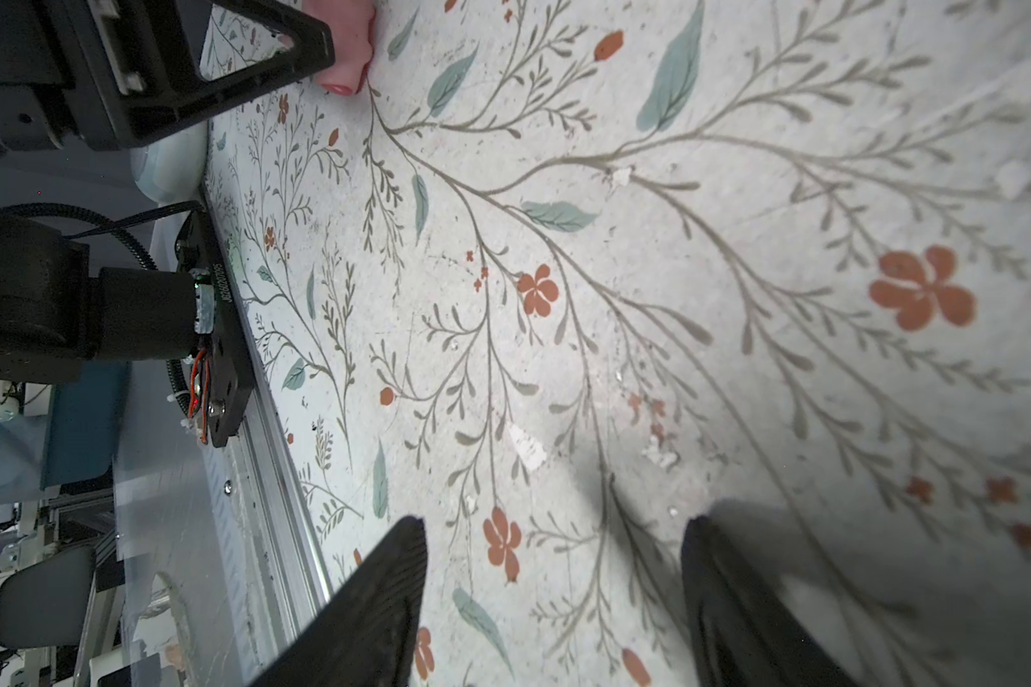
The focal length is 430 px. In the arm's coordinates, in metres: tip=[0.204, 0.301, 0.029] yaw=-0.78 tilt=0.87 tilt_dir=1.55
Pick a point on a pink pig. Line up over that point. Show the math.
Pink pig: pixel (333, 0)
Where the gripper would land: (603, 510)
Gap right in the picture ~ -0.122 m
Gap up in the picture ~ 0.183 m
Picture right, in the arm's axes = (cos(yaw), sin(yaw)) = (cos(-0.78), sin(-0.78)) = (0.711, -0.703)
Picture up, in the arm's axes = (-sin(yaw), cos(yaw)) = (0.703, 0.711)
Move = gap right * picture right + gap up * picture up = -0.122 * (0.711, -0.703) + 0.183 * (0.703, 0.711) = (0.042, 0.216) m
Target = tip + move = (0.204, 0.301) + (0.042, 0.216) = (0.246, 0.517) m
Distance to move = sqrt(0.042**2 + 0.216**2) = 0.220 m
Lined up before moving (within 0.02 m)? 0.220 >= 0.02, so no
